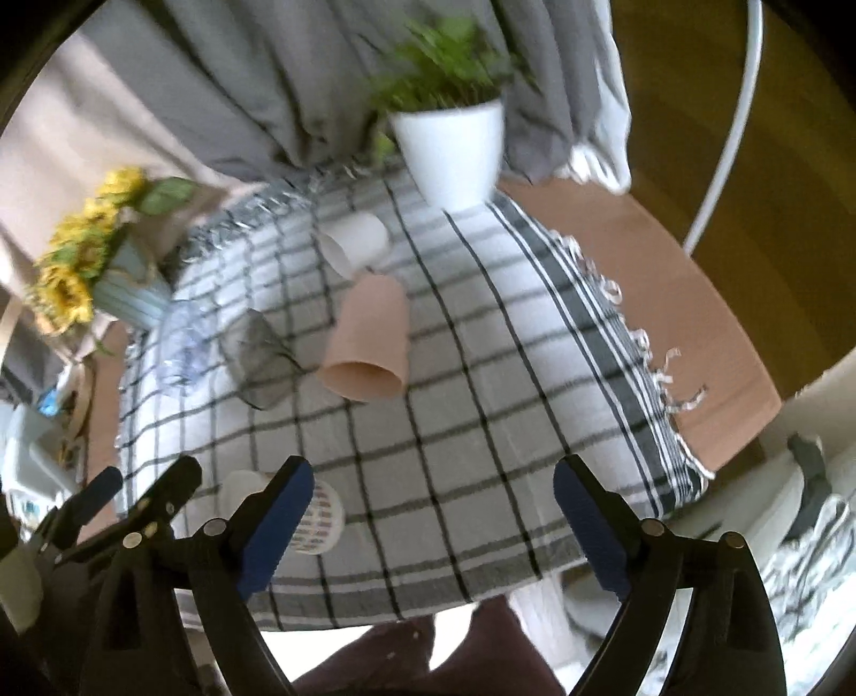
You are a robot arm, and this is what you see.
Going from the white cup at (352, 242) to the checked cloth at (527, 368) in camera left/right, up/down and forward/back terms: 0.18 meters to the right, 0.14 meters down and 0.04 meters back.
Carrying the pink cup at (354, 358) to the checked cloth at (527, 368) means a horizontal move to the right in the frame.
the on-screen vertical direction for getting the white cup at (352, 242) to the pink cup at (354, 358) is down
